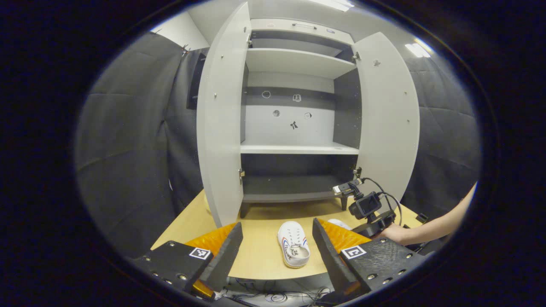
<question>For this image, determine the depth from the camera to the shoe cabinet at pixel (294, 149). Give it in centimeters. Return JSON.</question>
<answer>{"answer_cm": 47.2}</answer>
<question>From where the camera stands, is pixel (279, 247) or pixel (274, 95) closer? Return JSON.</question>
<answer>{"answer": "pixel (279, 247)"}</answer>
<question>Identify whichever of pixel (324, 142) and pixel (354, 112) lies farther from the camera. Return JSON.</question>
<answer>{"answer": "pixel (324, 142)"}</answer>
